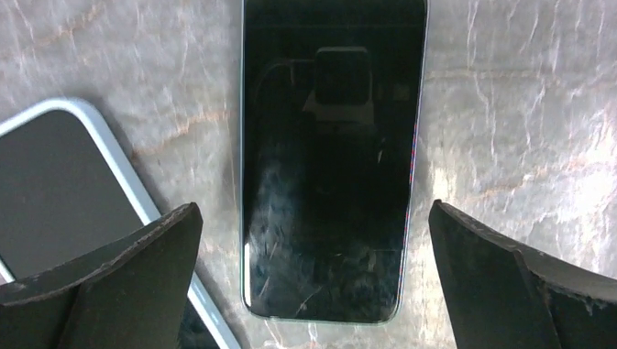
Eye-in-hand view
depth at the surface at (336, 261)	17 cm
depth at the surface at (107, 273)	8 cm
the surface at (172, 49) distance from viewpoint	16 cm
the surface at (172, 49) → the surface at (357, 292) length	13 cm
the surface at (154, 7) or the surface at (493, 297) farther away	the surface at (154, 7)
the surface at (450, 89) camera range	16 cm
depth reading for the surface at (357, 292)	17 cm
